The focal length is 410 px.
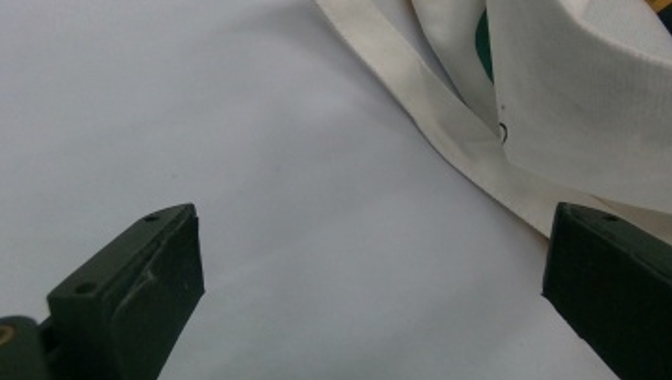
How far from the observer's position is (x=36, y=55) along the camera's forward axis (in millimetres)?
162

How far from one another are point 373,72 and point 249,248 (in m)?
0.096

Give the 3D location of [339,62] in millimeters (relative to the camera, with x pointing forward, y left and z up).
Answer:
(193, -2, 60)

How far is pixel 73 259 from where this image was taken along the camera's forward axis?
14.2 cm

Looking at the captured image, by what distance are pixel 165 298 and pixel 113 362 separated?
0.057ft

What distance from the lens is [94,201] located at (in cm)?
15.0

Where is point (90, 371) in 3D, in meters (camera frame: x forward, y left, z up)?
(0.063, 0.039, -0.029)

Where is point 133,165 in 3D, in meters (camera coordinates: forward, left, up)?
(0.157, 0.079, 0.009)

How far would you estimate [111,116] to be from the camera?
16.1 centimetres

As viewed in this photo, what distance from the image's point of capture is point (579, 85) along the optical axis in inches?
3.72

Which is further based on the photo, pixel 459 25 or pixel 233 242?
pixel 459 25

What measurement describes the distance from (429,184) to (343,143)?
4.3 cm

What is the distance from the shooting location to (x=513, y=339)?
17.1cm

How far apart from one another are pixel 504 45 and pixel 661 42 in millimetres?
77

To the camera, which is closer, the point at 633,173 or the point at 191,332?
the point at 633,173

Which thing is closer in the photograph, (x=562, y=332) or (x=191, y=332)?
(x=191, y=332)

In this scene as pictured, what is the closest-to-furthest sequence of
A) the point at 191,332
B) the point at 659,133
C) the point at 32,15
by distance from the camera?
the point at 659,133 < the point at 191,332 < the point at 32,15

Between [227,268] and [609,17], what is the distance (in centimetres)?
17.1

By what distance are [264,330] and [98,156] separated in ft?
0.304

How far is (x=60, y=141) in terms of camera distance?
0.505ft

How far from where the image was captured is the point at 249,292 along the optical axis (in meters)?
0.153

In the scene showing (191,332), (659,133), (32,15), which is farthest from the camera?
(32,15)

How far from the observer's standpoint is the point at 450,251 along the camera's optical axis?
0.177 meters
